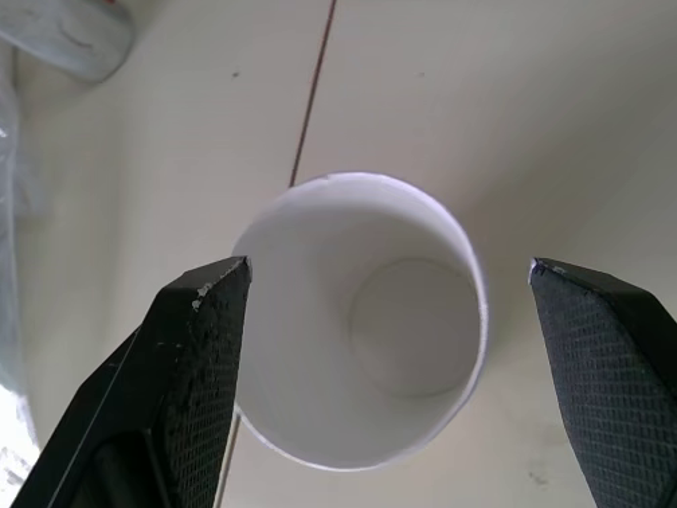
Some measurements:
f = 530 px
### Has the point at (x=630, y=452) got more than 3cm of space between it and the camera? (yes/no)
Yes

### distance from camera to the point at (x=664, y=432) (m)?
About 0.06m from the camera.

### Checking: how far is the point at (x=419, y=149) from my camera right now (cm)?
The camera is 21cm from the point at (x=419, y=149).

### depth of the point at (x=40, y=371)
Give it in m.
I'd say 0.27m.

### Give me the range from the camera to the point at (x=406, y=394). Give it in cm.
Around 19cm.

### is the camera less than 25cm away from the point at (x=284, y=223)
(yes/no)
Yes

